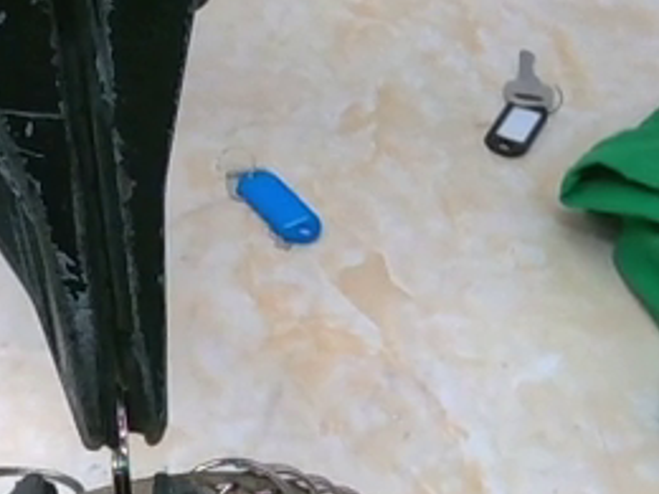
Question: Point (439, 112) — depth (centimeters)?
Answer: That's 54.1 cm.

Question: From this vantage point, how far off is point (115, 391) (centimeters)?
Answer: The depth is 14.7 cm.

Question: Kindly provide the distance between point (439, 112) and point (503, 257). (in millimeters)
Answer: Roughly 102 mm in a straight line.

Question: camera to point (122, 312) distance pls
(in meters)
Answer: Depth: 0.143 m.

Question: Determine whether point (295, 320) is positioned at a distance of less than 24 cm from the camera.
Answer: No

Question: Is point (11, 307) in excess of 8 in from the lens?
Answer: Yes

